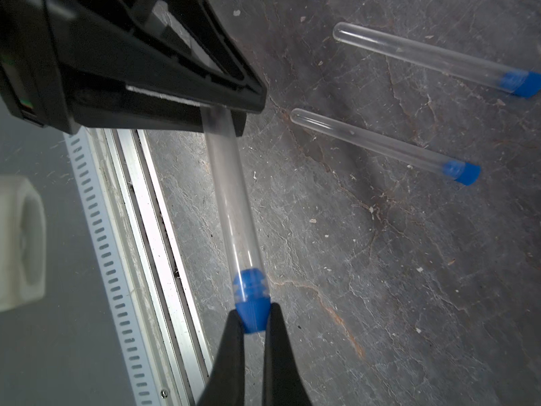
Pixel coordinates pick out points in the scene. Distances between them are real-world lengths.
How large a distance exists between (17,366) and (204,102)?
1.749 ft

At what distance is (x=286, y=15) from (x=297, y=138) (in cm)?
11.8

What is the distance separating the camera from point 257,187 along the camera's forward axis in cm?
24.6

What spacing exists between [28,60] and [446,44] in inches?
11.26

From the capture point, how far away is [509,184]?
0.21 meters

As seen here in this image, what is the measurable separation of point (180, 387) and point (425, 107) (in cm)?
39.1

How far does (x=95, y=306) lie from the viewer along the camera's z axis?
0.975ft

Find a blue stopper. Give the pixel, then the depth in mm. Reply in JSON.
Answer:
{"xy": [252, 301], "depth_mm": 86}

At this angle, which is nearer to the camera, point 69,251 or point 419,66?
point 419,66

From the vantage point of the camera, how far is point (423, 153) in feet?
0.71

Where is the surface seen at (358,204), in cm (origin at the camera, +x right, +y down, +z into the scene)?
(8.3, 0.1, 23.0)

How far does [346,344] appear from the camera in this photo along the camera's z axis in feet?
0.79

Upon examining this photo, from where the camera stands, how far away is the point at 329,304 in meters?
0.24

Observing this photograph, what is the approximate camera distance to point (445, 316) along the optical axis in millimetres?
224

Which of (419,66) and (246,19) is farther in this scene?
(246,19)

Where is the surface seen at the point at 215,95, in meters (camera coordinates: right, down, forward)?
(-0.025, -0.045, 0.098)

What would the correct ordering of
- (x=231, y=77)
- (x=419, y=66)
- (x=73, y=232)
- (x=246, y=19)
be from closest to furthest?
(x=231, y=77) < (x=419, y=66) < (x=246, y=19) < (x=73, y=232)

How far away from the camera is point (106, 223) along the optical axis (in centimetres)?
28.6
